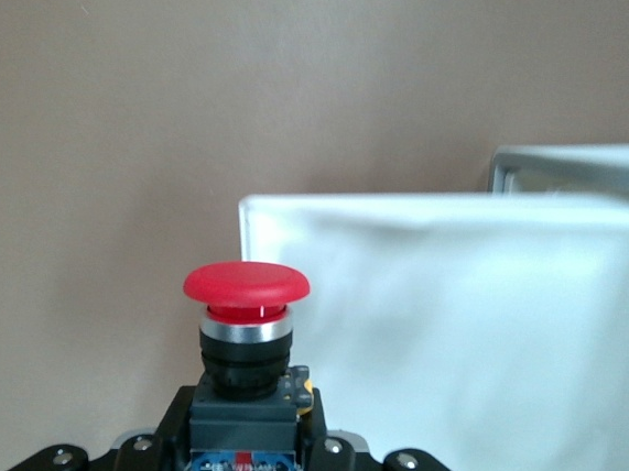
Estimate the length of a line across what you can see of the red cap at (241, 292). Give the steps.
Physical size ≈ 3.9 cm
Edges: (184, 292), (308, 292)
Apparent size = 308 - 184 = 124 px
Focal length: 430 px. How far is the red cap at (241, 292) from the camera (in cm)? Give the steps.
Distance from the camera = focal length × physical size / apparent size = 430 × 3.9 / 124 = 13.5 cm
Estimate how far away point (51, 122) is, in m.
0.354
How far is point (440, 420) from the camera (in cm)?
27.9
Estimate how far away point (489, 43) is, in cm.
30.5
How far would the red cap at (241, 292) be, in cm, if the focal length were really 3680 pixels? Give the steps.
Distance from the camera = focal length × physical size / apparent size = 3680 × 3.9 / 124 = 115.7 cm
